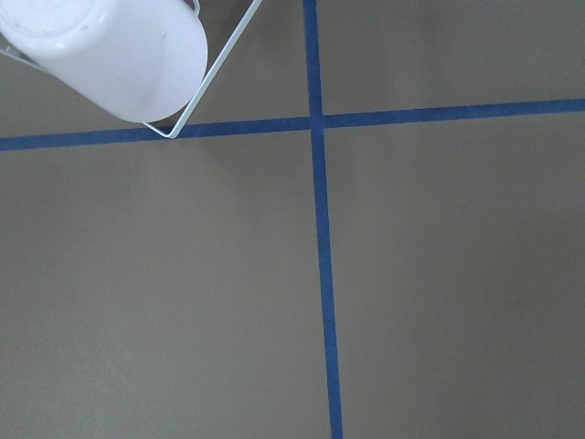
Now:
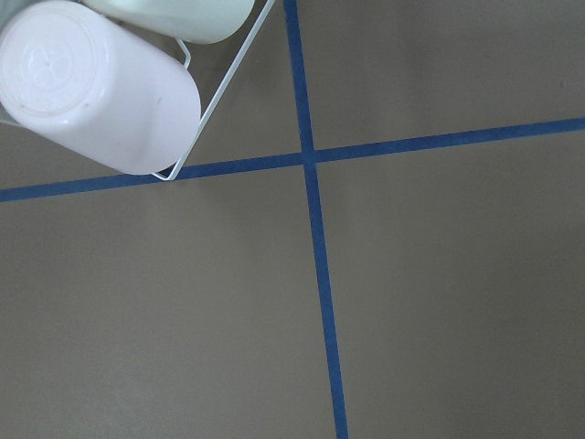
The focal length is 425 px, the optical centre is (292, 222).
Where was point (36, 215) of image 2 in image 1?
[32, 166]
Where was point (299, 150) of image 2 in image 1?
[307, 114]
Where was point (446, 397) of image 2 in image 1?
[442, 377]
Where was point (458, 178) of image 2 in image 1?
[470, 153]
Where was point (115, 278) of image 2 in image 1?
[110, 236]
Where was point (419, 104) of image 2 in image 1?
[434, 73]
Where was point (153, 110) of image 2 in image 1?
[156, 45]
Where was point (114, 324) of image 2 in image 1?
[107, 283]
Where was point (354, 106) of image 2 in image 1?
[367, 71]
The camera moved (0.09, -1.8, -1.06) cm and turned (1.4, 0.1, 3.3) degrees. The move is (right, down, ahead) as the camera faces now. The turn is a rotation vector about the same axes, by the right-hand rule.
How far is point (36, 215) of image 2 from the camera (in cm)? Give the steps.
In image 1: (32, 166)
Lens distortion: small
Without the rotation = (32, 166) rotated by (-1.4, -0.1, -3.3) degrees = (29, 192)
Disparity in y = 192 − 215 = -23 px
Pixels from centre = 192 − 222 = -30 px
Depth = (focal length × move down − pixels from centre × move ahead) / disparity = (425 × (-1.8) − (-30) × (-1.06)) / (-23) = (-765 − 31.8) / (-23) = -796.8 / (-23) = 34.6 cm
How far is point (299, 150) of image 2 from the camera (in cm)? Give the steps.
In image 1: (307, 114)
Lens distortion: small
Without the rotation = (307, 114) rotated by (-1.4, -0.1, -3.3) degrees = (300, 124)
Disparity in y = 124 − 150 = -26 px
Pixels from centre = 124 − 222 = -98 px
Depth = (focal length × move down − pixels from centre × move ahead) / disparity = (425 × (-1.8) − (-98) × (-1.06)) / (-26) = (-765 − 103.88) / (-26) = -868.88 / (-26) = 33.4 cm
